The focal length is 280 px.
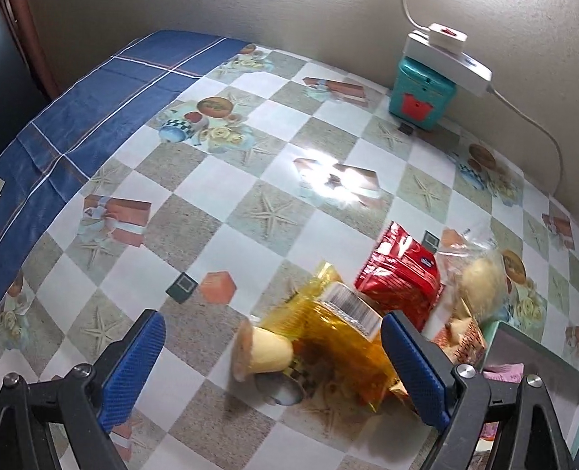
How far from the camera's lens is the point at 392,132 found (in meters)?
0.339

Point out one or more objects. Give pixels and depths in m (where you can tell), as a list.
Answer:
- tray (541, 350)
- red packet (400, 278): 0.203 m
- tabletop (226, 214): 0.263 m
- pale roll (264, 350): 0.177 m
- pale bun (476, 282): 0.212 m
- yellow packet (336, 346): 0.185 m

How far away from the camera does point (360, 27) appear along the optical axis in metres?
0.326

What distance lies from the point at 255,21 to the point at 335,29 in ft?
0.497

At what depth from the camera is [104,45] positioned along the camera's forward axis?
562 millimetres

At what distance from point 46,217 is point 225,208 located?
232 millimetres

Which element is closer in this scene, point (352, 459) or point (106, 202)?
point (352, 459)

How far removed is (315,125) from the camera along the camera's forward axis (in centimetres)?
32.9

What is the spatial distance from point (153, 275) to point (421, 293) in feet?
0.758

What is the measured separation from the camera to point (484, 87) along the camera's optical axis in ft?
0.800

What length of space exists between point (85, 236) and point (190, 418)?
21.0 cm

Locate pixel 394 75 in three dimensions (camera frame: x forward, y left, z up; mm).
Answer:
(366, -169, 250)

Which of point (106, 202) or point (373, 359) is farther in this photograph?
point (106, 202)

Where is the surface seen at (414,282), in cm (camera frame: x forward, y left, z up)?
(20.2, -9.8, -3.7)

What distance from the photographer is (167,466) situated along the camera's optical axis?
6.03 inches

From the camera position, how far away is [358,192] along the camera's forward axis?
287 millimetres

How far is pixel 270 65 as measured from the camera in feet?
1.275
